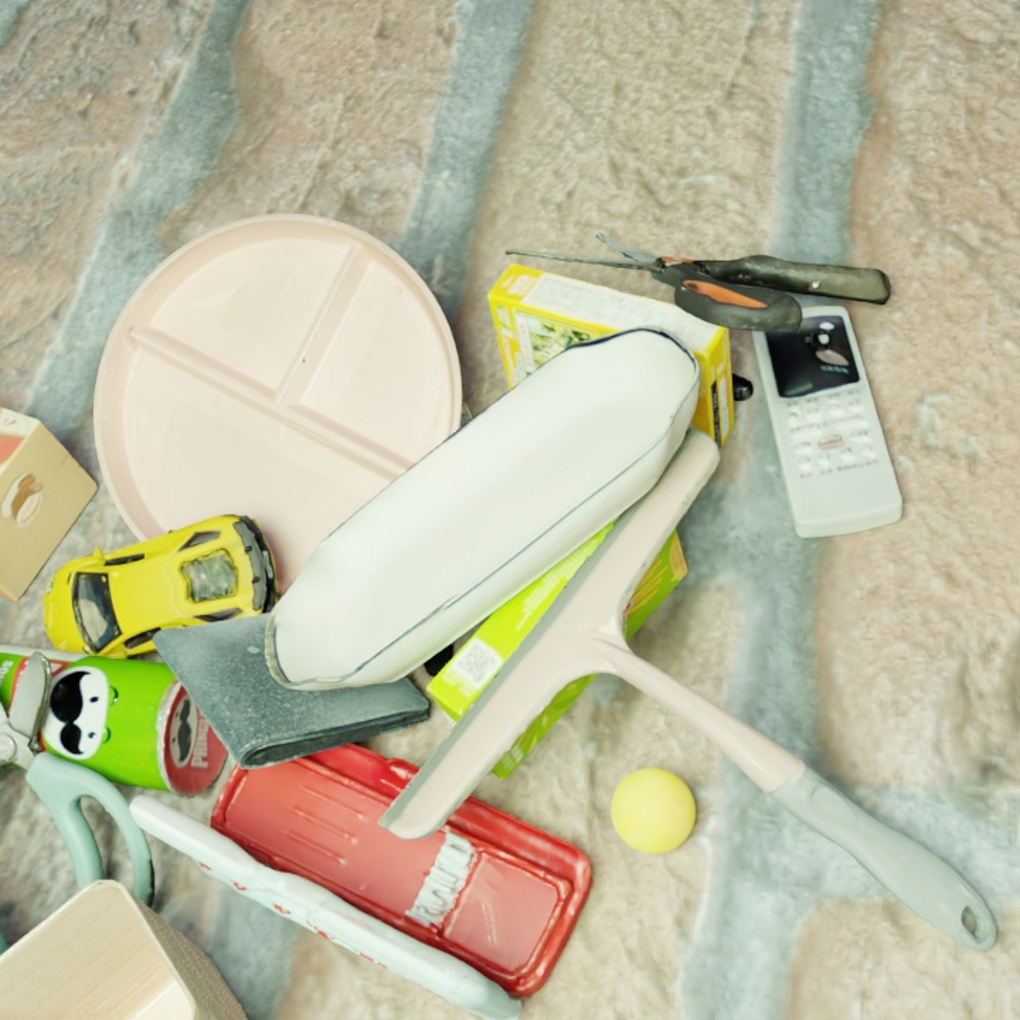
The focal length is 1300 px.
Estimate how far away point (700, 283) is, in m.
0.735
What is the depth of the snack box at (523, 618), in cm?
66.5
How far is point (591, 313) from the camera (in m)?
0.732
